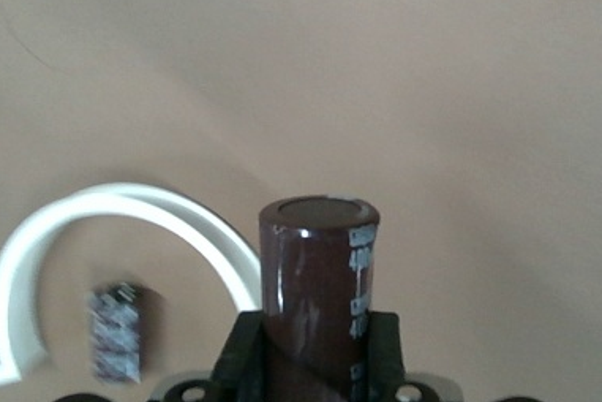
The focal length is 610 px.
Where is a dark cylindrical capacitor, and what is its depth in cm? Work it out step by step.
Location: (315, 236)
Edge pixels: (266, 333), (365, 333)
Size in pixels = 365 − 266 = 99 px
Actual size ≈ 2.4 cm
Depth = focal length × actual size ÷ size in pixels = 610 × 2.4 ÷ 99 = 14.8 cm
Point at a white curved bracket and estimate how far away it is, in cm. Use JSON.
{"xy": [21, 350], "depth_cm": 34.9}
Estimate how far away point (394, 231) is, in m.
0.307
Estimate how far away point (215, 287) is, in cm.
33.4
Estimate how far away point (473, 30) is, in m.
0.279
